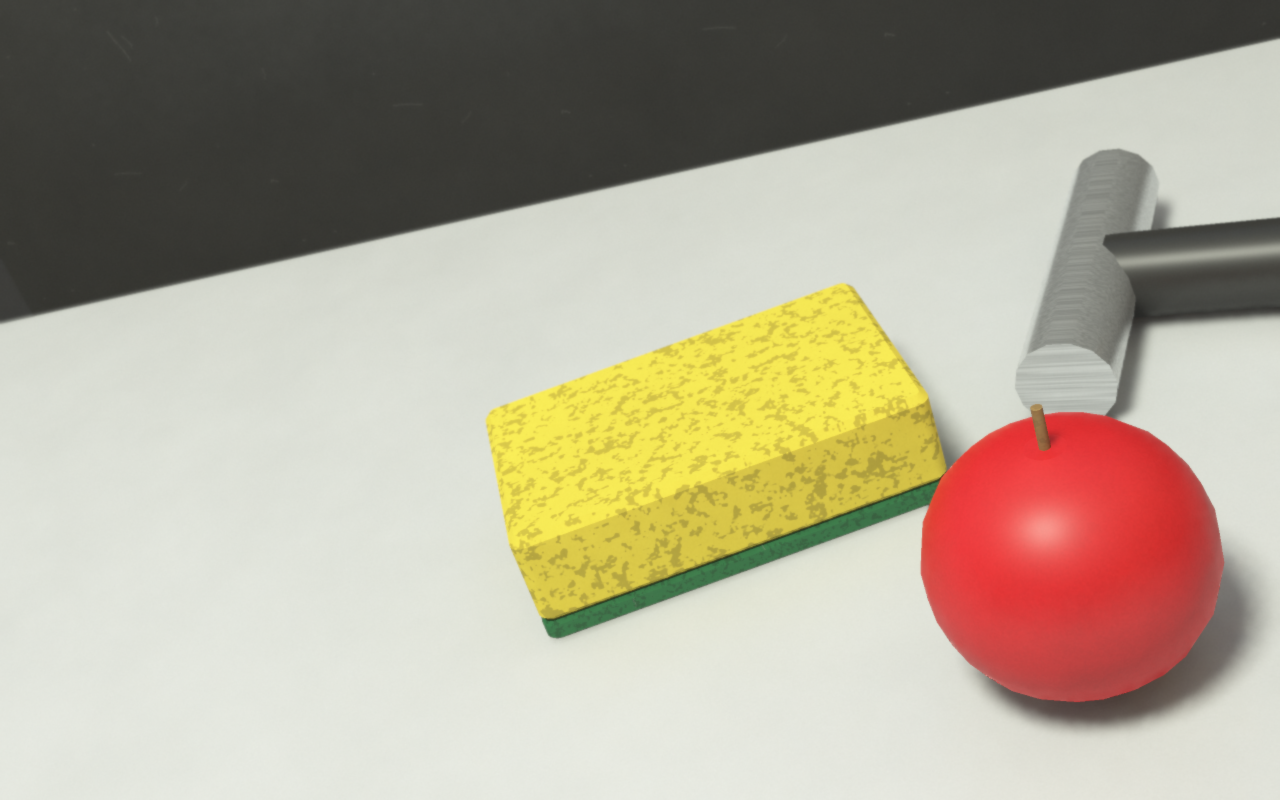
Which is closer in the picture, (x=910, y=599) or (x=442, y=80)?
(x=910, y=599)

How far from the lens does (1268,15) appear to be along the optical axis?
2.580 feet

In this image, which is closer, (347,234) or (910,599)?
(910,599)

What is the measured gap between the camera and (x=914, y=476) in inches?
17.09

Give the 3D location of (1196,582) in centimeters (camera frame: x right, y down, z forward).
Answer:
(11.2, 3.7, 33.7)

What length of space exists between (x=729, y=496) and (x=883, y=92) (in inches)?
17.88

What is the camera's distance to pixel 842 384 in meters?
0.44

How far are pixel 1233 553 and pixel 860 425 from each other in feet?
0.31

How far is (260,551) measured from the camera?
20.59 inches

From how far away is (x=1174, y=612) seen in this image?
335mm

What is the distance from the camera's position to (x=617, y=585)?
0.43 metres

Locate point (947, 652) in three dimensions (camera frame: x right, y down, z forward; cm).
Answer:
(7.2, 5.9, 39.1)

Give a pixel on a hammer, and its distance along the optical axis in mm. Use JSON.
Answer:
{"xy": [1130, 281], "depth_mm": 468}

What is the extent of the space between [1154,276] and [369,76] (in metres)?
0.51

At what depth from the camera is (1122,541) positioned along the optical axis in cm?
33.1

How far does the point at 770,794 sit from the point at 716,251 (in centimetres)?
27.1

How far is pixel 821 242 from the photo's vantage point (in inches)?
22.97
